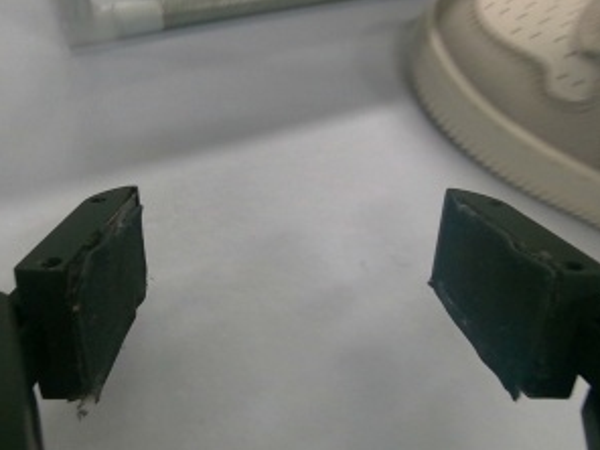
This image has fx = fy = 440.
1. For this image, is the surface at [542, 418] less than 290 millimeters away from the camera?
yes
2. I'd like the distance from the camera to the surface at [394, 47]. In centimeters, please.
19.0 centimeters.
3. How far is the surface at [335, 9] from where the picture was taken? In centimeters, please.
It's roughly 19.5 centimeters from the lens.
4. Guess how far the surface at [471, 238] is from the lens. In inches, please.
I'd say 3.7 inches.
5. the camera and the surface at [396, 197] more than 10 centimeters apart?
yes
